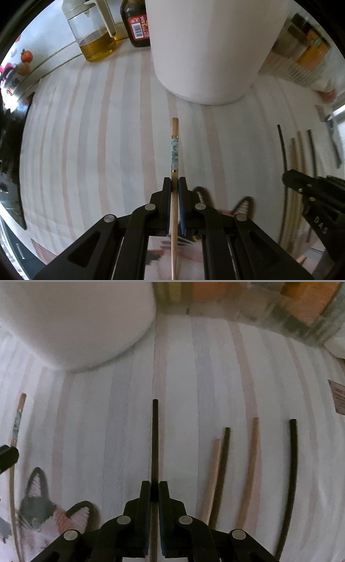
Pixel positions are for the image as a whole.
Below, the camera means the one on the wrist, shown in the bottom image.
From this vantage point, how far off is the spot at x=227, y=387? I'd estimate 135mm.
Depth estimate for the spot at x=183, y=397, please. About 133mm from the camera.
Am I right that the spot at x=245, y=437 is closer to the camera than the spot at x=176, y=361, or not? yes
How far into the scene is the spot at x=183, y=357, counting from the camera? Depth: 145mm.
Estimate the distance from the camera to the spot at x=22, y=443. About 122mm.
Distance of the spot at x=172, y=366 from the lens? That's 142mm.
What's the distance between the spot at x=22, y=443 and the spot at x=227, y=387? Estimated: 201mm.
